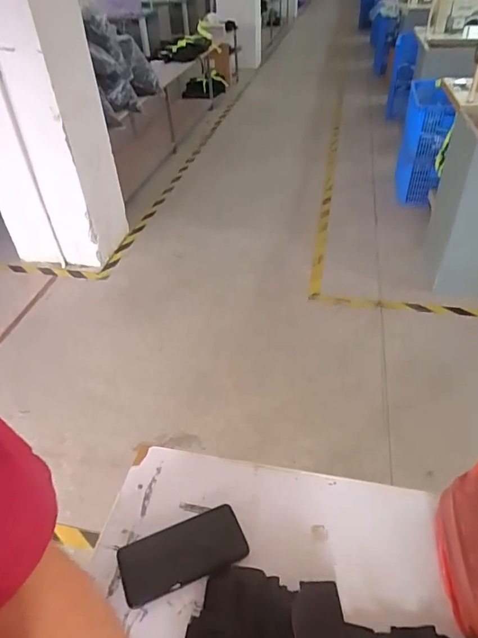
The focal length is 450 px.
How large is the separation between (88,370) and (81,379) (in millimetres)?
71

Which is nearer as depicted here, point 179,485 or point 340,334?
point 179,485

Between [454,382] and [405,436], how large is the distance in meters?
0.332

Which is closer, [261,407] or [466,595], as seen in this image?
[466,595]

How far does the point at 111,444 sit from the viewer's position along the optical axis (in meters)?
1.635

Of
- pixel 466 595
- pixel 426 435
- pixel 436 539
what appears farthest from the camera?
pixel 426 435

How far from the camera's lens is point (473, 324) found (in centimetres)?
208.4

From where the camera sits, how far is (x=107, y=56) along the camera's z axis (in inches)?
89.66

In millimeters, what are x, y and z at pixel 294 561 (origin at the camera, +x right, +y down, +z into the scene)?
(72, 315, 581)

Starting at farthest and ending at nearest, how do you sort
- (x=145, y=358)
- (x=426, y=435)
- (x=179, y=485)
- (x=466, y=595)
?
(x=145, y=358), (x=426, y=435), (x=179, y=485), (x=466, y=595)

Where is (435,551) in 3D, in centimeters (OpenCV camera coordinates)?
(26.4, 31.2, 60.0)

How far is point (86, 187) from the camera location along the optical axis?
2.298 m

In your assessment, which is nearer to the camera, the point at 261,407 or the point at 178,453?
the point at 178,453

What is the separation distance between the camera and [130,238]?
263.8cm

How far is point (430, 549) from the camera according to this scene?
60.3 centimetres

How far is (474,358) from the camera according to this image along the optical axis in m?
1.985

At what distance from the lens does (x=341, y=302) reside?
232.7 cm

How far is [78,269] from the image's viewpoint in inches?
99.52

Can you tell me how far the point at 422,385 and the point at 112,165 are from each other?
193.4cm

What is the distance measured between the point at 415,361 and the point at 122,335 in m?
1.447

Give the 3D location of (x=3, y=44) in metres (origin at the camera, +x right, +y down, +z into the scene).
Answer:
(-0.929, -1.084, 1.764)

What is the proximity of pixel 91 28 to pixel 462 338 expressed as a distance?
2.259m

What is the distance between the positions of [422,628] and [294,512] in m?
0.204
